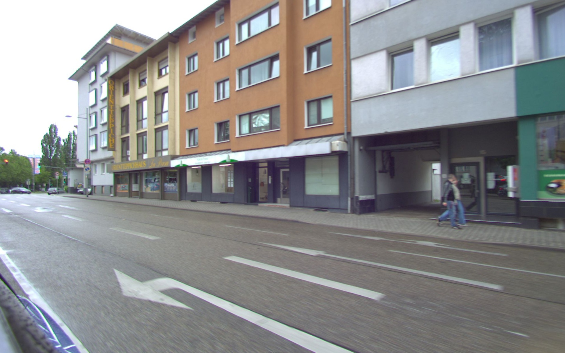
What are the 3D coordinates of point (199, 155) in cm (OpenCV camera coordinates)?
(-559, -136, 2085)

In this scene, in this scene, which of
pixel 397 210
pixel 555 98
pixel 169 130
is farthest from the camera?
pixel 169 130

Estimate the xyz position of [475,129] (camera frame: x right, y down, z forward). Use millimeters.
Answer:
(7870, -1787, 11711)

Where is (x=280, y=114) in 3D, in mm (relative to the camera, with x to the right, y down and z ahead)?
(145, -3087, 15365)

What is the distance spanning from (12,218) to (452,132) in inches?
747

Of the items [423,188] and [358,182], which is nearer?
[358,182]

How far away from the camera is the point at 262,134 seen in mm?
16257

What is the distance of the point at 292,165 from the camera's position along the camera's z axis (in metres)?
19.1

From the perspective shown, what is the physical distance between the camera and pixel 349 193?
13.4 metres

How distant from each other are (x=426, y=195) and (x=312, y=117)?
1109 centimetres

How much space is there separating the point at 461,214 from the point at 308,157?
721cm

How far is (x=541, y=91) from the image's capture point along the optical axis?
349 inches

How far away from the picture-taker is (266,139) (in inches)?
630

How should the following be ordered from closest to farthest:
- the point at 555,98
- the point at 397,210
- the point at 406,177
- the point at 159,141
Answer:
the point at 555,98, the point at 397,210, the point at 406,177, the point at 159,141

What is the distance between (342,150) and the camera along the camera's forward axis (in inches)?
510

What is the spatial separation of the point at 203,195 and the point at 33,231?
1231 centimetres

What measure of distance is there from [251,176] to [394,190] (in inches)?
332

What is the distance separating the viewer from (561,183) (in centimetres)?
885

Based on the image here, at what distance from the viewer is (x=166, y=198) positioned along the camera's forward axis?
2450 cm

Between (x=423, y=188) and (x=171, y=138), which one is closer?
(x=423, y=188)

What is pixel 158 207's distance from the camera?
2047 centimetres

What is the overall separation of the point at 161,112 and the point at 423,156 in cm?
2236

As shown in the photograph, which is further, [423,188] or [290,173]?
[423,188]
